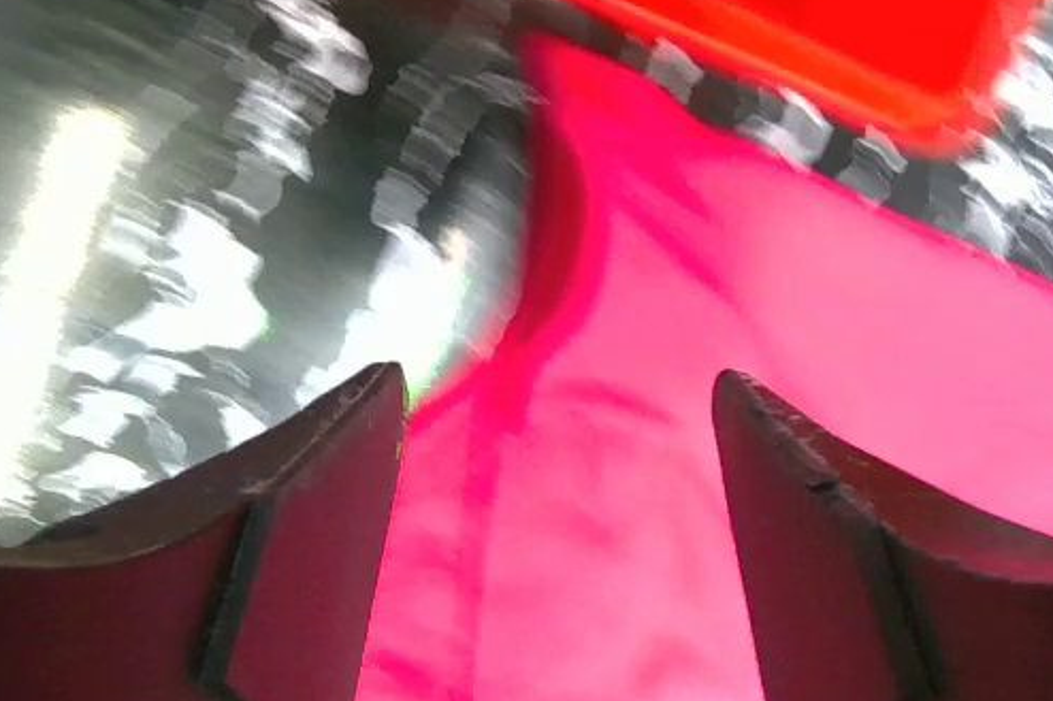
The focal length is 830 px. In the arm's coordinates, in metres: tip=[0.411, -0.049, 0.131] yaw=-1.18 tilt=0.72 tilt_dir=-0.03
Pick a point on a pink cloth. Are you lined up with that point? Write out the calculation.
Pink cloth: pixel (559, 638)
Going straight down, the gripper lands at: (433, 265)
Gap right in the image ≈ 0.042 m
Gap up in the image ≈ -0.140 m
Image right, in the arm's axes = (cos(yaw), sin(yaw)) = (cos(-1.18), sin(-1.18)) = (0.381, -0.925)
Image up, in the arm's axes = (-sin(yaw), cos(yaw)) = (0.925, 0.381)
Move = gap right × image right + gap up × image up = 0.042 × (0.381, -0.925) + (-0.140) × (0.925, 0.381) = (-0.113, -0.092) m
Goal = tip + move = (0.411, -0.049) + (-0.113, -0.092) = (0.298, -0.141) m
Distance to move = √((-0.113)² + (-0.092)²) = 0.146 m
Lined up (within 0.02 m)? 0.146 ≥ 0.02, so no
